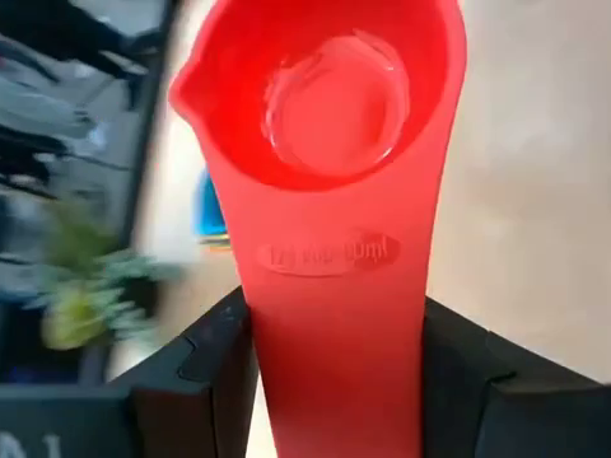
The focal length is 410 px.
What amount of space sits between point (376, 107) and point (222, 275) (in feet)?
0.99

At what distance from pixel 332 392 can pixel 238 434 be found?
2.5cm

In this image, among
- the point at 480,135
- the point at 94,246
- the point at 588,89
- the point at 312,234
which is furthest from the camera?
the point at 94,246

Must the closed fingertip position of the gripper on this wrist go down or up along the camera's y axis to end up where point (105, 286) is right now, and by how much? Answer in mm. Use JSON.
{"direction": "down", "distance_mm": 32}

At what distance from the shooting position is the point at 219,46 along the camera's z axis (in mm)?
79

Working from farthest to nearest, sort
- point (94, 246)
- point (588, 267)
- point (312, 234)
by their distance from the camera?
1. point (94, 246)
2. point (588, 267)
3. point (312, 234)

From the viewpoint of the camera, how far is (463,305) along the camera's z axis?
225 millimetres

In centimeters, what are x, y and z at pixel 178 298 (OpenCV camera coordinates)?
(-12.6, 6.9, 40.1)

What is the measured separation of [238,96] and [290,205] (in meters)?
0.03

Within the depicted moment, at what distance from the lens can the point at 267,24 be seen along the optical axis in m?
0.08

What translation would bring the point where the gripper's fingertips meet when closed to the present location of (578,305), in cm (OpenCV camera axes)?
(11.9, 1.5, 8.2)

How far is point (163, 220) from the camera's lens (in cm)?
46.3

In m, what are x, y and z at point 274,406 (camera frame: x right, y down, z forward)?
(-0.007, 0.042, 0.097)

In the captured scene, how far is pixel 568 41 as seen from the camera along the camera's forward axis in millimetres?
228

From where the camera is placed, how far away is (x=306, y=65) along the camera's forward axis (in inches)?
3.41

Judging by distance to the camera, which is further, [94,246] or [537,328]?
[94,246]

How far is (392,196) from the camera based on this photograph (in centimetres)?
7.6

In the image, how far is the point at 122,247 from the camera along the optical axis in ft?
1.57

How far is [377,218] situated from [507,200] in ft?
0.58

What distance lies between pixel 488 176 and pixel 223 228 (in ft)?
0.56

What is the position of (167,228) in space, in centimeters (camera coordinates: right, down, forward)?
(-15.5, -0.1, 45.4)

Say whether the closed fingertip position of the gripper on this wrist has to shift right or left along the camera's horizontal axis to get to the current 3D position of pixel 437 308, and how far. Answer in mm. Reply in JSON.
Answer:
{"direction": "right", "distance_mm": 23}

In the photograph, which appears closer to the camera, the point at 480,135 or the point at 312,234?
the point at 312,234

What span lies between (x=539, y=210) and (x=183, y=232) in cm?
32.6

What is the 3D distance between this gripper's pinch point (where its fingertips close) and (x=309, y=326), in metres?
0.02

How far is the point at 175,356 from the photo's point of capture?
0.07 m
